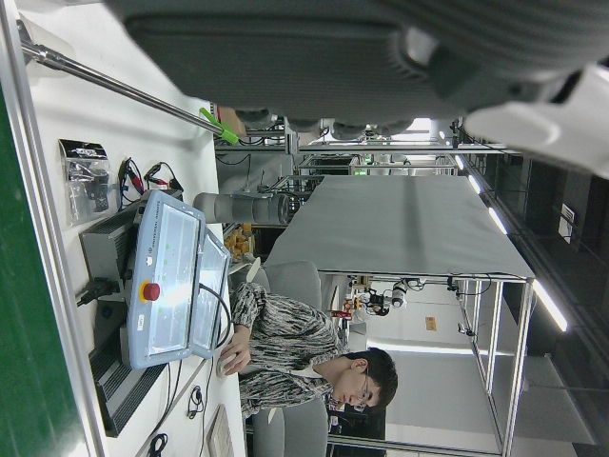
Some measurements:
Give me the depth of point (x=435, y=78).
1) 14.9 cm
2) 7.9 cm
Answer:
2) 7.9 cm
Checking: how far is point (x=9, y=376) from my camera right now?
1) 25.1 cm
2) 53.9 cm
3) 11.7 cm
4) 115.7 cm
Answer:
1) 25.1 cm
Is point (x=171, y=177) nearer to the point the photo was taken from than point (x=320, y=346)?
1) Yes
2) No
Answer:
1) Yes
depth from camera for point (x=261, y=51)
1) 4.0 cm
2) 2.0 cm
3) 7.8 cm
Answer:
3) 7.8 cm
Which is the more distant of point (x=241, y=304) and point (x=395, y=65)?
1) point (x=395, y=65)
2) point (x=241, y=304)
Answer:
2) point (x=241, y=304)
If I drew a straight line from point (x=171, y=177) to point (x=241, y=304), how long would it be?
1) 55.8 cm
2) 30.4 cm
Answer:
1) 55.8 cm
